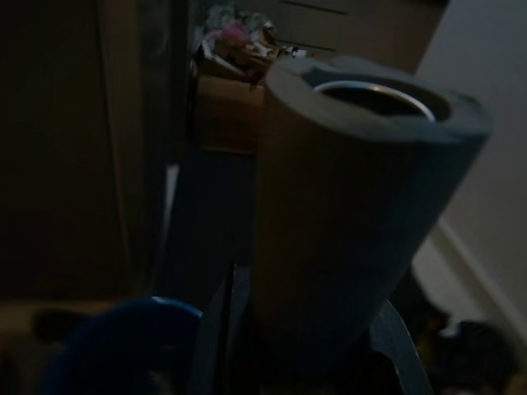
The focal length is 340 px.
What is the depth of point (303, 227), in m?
0.063
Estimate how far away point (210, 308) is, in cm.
7.4
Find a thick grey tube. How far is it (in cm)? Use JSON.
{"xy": [356, 183], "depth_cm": 5.4}
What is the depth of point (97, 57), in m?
0.507
